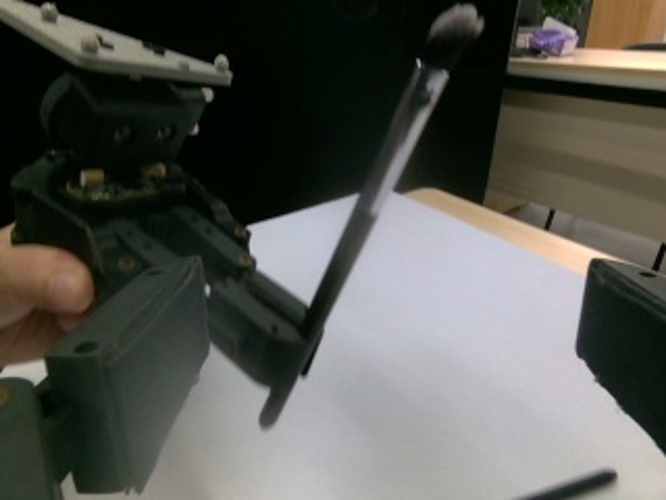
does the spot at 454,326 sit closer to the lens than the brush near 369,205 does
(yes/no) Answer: No
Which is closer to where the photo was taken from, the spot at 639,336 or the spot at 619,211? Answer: spot at 639,336
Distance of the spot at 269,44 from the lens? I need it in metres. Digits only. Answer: 1.182
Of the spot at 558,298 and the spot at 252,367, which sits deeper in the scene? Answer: spot at 558,298
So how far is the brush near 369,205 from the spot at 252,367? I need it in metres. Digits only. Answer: 0.072
